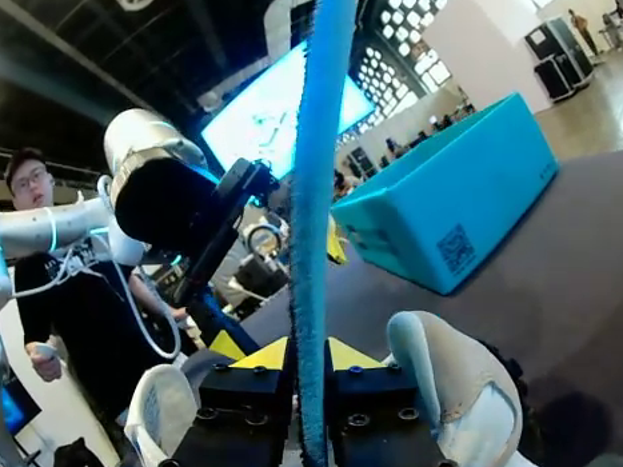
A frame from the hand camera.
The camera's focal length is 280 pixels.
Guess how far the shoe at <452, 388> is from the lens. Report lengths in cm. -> 7.7 centimeters
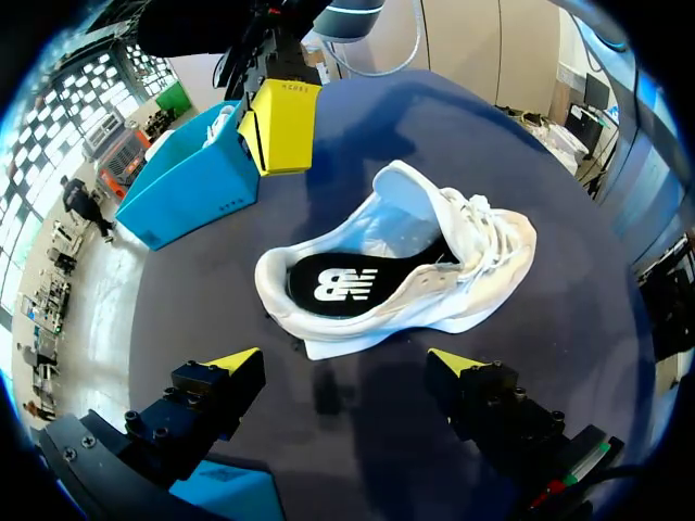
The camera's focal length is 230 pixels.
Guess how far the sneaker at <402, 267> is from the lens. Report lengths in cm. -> 20.1 centimeters
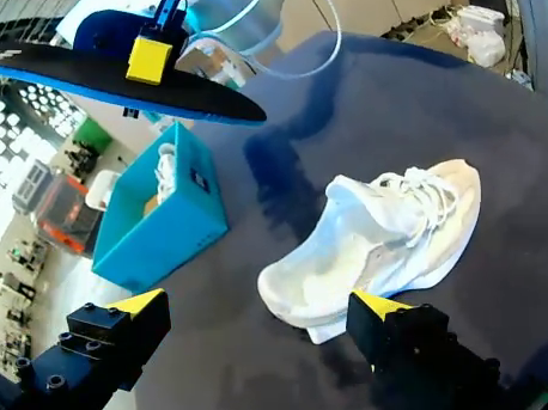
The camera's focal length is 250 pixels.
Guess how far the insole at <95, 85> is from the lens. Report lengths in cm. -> 8.5 centimeters
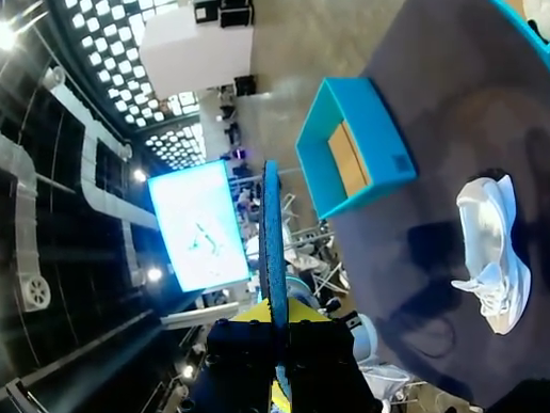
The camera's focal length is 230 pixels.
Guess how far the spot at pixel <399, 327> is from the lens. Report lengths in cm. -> 59.8 centimeters
